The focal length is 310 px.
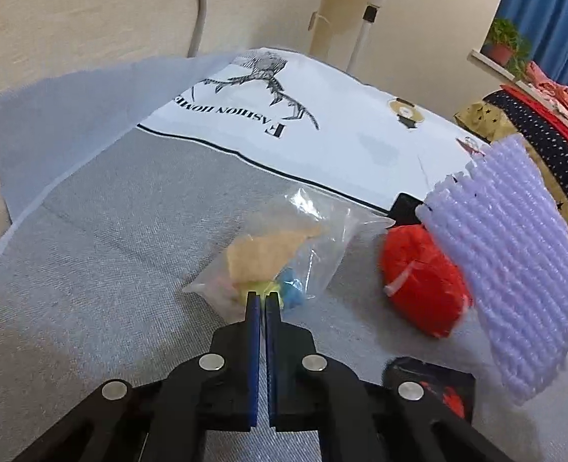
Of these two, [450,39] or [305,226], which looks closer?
[305,226]

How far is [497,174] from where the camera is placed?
0.424 feet

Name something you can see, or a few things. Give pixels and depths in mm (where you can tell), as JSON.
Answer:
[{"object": "desk", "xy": [87, 272], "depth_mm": 141}, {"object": "clear bag", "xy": [279, 247]}]

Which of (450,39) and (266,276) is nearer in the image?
(266,276)

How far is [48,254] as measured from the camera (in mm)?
137

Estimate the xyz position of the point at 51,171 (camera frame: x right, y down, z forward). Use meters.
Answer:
(-0.151, -0.038, 0.159)

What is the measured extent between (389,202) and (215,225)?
157 millimetres

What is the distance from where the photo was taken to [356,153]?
0.312 m

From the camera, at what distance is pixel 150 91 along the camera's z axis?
0.799ft

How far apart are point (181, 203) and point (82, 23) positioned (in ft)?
0.456

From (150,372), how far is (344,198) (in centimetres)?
19.2

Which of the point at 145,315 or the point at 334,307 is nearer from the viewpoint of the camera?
the point at 145,315

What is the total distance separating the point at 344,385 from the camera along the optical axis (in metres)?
0.070

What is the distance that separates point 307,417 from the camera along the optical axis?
2.61 inches

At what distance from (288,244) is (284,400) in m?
0.087

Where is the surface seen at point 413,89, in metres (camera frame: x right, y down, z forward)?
(0.649, -0.688, 1.329)

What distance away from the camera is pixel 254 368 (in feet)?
0.263

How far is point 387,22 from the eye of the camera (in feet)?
3.683
